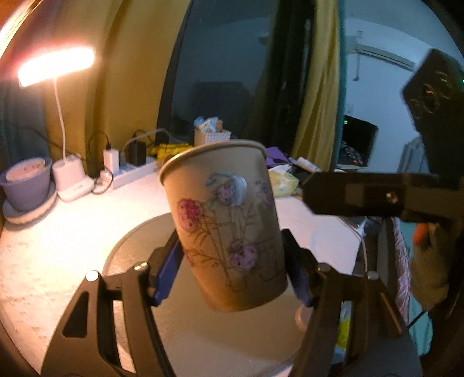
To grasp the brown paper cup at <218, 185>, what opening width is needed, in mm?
54 mm
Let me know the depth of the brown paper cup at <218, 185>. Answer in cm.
8.4 cm
